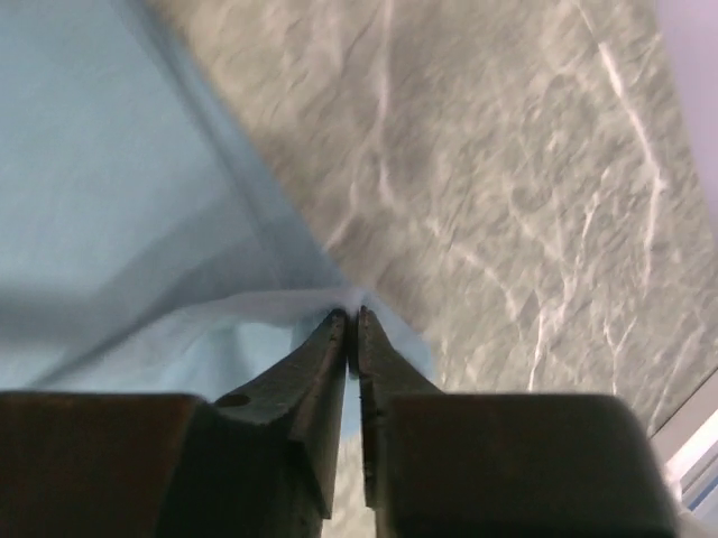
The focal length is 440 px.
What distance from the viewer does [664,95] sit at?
253mm

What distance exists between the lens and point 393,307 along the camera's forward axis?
220 millimetres

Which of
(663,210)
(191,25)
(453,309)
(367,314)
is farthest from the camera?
(663,210)

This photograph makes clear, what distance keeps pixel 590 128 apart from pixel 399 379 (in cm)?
21.4

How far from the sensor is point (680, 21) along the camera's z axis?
0.804 feet

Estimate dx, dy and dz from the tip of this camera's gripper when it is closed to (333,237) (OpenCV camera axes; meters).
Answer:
(-0.010, -0.032, 0.050)

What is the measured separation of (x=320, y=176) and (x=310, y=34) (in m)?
0.056

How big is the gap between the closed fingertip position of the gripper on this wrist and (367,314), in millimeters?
13

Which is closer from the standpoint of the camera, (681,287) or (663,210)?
(663,210)

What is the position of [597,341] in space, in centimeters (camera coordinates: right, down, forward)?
(14.8, 4.8, 28.3)

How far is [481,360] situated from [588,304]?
0.081m

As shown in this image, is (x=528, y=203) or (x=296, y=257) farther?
(x=528, y=203)

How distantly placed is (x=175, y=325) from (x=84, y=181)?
0.063 m

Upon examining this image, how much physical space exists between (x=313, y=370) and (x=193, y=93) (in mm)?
125

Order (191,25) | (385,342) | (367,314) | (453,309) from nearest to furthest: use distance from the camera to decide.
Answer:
1. (385,342)
2. (367,314)
3. (191,25)
4. (453,309)

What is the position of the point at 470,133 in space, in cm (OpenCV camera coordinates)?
(4.9, -6.4, 21.2)

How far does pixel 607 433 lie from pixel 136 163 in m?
0.174

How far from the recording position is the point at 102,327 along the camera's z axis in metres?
0.172

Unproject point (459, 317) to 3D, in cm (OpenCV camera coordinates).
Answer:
(4.9, 2.7, 23.7)

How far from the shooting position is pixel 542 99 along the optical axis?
22.3 cm

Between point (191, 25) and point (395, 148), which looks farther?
point (395, 148)

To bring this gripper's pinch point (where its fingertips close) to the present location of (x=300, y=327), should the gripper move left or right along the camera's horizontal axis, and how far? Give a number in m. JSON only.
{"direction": "left", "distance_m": 0.024}

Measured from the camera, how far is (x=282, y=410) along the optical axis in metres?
0.067

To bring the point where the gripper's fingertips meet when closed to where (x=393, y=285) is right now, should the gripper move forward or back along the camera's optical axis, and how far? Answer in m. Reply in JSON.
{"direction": "forward", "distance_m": 0.067}

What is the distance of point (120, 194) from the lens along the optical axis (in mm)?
163

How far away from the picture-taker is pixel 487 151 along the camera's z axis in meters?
0.218

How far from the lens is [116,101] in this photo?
15.6 centimetres
